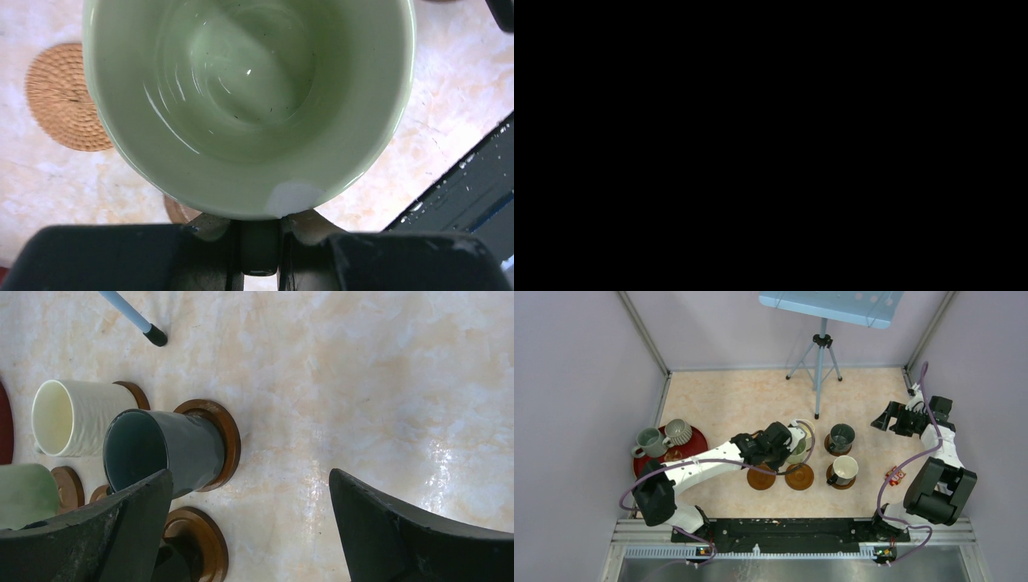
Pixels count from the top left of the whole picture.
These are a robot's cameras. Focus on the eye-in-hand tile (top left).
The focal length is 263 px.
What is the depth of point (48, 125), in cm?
24.3
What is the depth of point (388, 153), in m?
0.25
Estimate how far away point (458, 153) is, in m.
0.25
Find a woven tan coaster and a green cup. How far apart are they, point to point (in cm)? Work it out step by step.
Woven tan coaster: pixel (63, 101), depth ≈ 23.6 cm
Green cup: pixel (248, 103), depth ≈ 14.7 cm
Difference across the image ≈ 17.4 cm
Depth difference = 23.6 - 14.7 = 8.9 cm
Total distance = √(difference across the image² + depth difference²) = √(17.4² + 8.9²) = 19.5 cm
